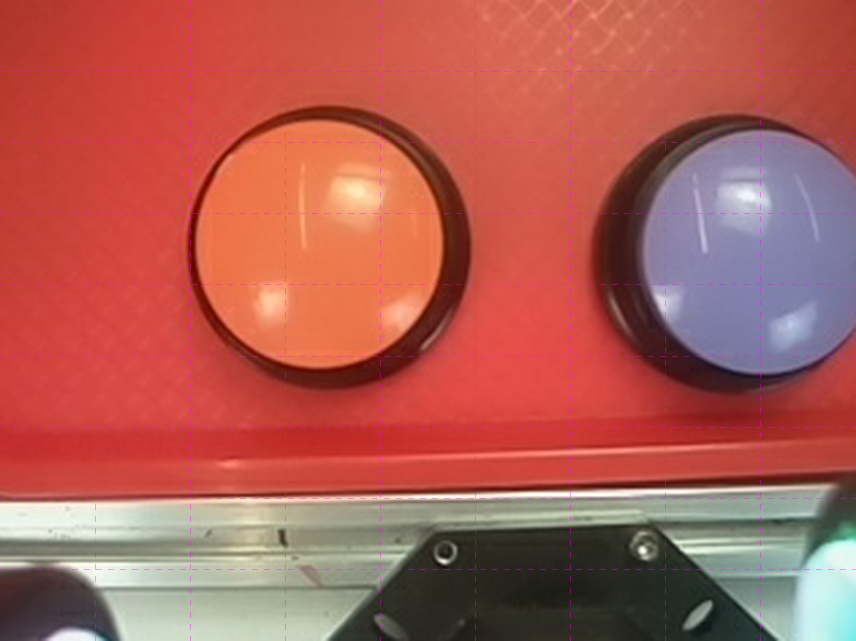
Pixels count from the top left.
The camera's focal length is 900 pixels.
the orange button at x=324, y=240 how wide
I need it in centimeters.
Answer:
Approx. 7.8 centimetres.
